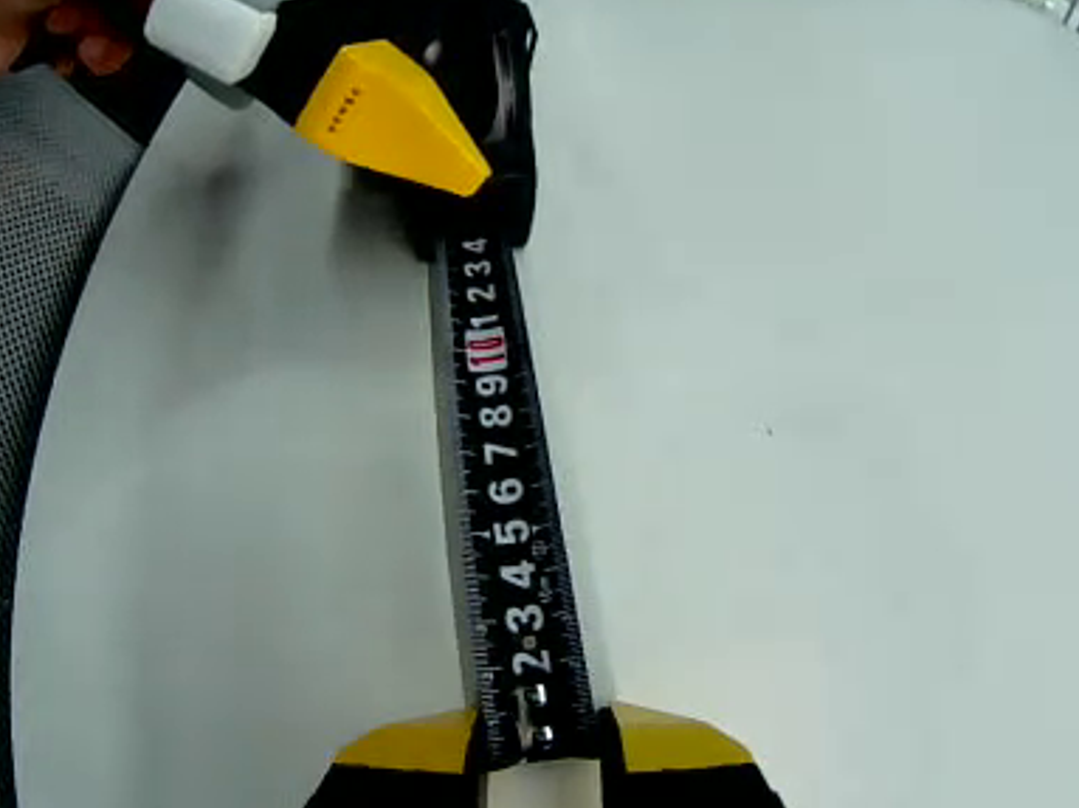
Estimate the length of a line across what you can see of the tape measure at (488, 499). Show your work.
Actual span ≈ 2.5 cm
Edge pixels: (446, 507), (554, 489)
Apparent span = √((554 - 446)² + (507 - 489)²) = 109 px
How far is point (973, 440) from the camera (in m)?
0.152
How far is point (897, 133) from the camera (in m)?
0.223
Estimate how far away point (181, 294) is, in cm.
18.7
